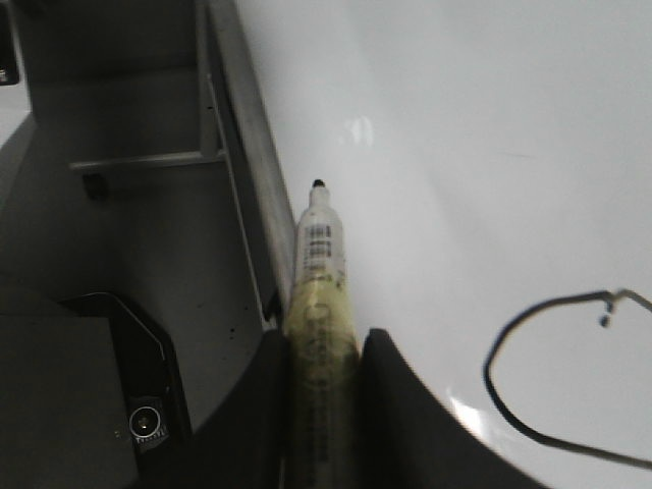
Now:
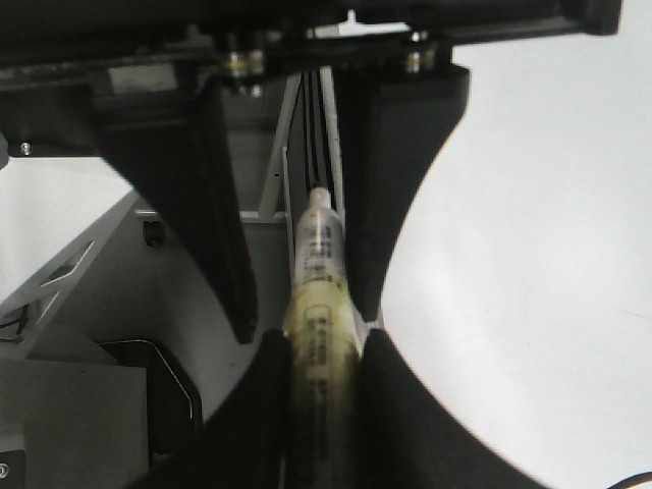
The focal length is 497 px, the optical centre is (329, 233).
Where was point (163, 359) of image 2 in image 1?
[126, 308]
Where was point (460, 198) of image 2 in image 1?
[354, 70]
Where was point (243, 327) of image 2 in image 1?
moved
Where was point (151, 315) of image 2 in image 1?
[107, 268]
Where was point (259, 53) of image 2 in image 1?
moved
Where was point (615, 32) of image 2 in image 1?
moved
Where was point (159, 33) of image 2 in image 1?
moved
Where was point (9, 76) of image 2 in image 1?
moved
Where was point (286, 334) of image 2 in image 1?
on the gripper
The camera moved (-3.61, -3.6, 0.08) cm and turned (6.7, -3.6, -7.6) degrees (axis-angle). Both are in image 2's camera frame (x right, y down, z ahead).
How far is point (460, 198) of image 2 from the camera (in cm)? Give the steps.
Match in image 1: (354, 70)
Lens distortion: small
Without the rotation = (354, 70) rotated by (-6.7, 3.6, 7.6) degrees = (401, 138)
Parallax in y = 138 - 198 = -60 px
Pixels from centre = 138 - 233 = -95 px
Depth = (focal length * move down - pixels from centre * move ahead) / parallax = (497 * (-3.6) - (-95) * 0.08) / (-60) = (-1789.2 - (-7.6)) / (-60) = -1781.6 / (-60) = 29.7 cm
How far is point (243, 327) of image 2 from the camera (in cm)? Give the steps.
Match in image 1: it moved, so can't triangulate
Depth by eye ≈ 14.0 cm
